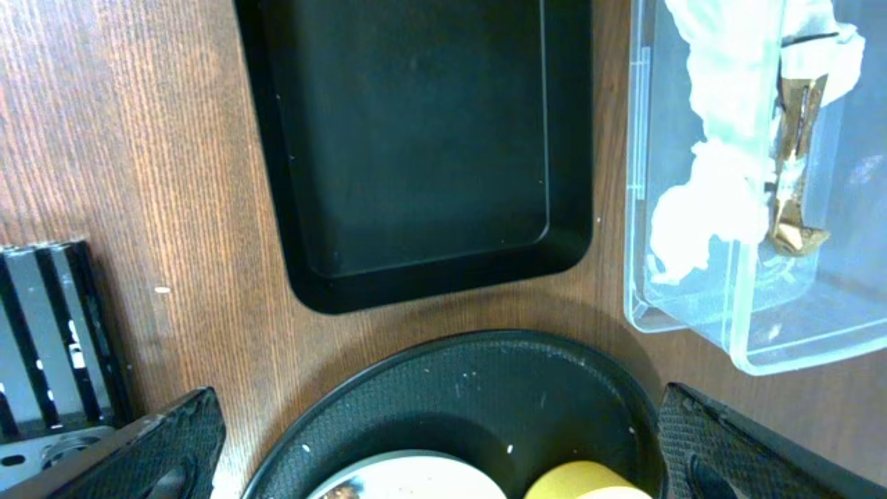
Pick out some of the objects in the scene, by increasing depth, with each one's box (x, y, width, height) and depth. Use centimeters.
black rectangular tray: [236, 0, 356, 313]; 28.6 cm
black round tray: [245, 331, 422, 168]; 35.4 cm
clear plastic container: [625, 0, 262, 376]; 36.2 cm

